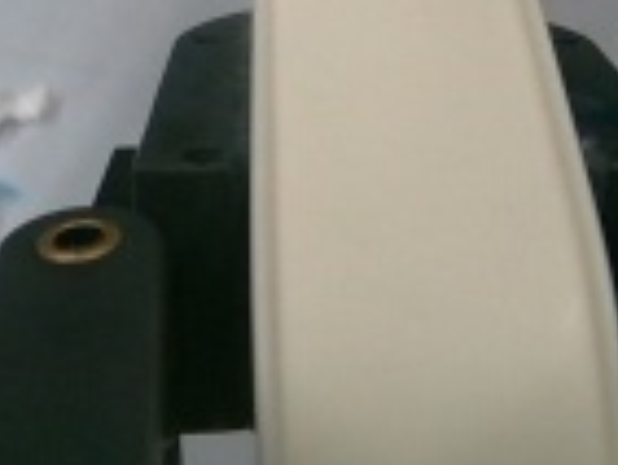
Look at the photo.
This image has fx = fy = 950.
Looking at this photo, would you say the brush @ column 431, row 357 is nearer to the camera than the spot at pixel column 98, row 160? Answer in JSON. -> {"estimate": true}
Find the distance between the spot at pixel column 563, row 252 and the camera. Give it in mm. Roughly is fine. Answer in JSON. -> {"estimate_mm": 74}
How far is the spot at pixel column 365, row 230 from where the picture was taken? Give it in mm. Roughly is fine. Answer in JSON. -> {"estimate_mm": 76}
I want to know how far the spot at pixel column 519, row 318 is from the camera. Give it in mm. Roughly is fine. Answer in JSON. -> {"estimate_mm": 72}
If I'm looking through this camera, how far away is the spot at pixel column 6, row 348? Give it in mm. Roughly is fine. Answer in JSON. -> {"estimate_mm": 68}
How far off is the spot at pixel column 203, row 318 from whoever took this picture? Give it in mm. Roughly is fine. Answer in JSON. -> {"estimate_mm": 87}
